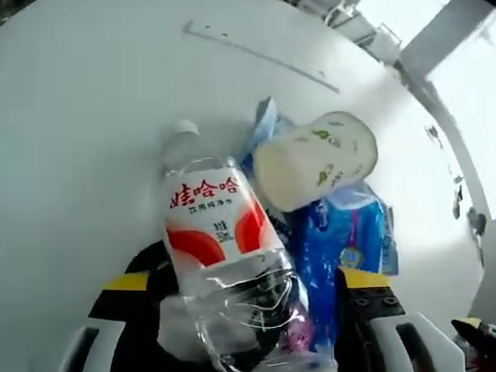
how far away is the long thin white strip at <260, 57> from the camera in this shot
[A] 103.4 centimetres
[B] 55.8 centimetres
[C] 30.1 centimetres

[C]

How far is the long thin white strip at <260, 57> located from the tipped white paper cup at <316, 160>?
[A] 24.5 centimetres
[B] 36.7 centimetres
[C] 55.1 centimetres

[A]

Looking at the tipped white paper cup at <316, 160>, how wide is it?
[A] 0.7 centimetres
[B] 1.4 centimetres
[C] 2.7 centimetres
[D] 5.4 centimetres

[D]

